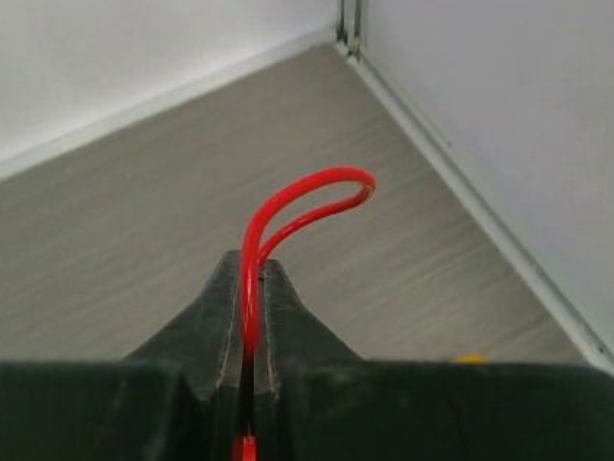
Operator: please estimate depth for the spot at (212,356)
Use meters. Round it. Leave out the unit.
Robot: 0.08
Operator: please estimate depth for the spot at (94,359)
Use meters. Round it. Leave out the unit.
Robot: 0.52
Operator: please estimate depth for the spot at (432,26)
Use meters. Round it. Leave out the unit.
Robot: 0.57
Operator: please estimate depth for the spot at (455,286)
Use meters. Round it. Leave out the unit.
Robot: 0.54
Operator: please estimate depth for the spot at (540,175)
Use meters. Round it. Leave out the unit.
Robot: 0.52
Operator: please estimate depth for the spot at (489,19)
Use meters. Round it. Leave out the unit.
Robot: 0.49
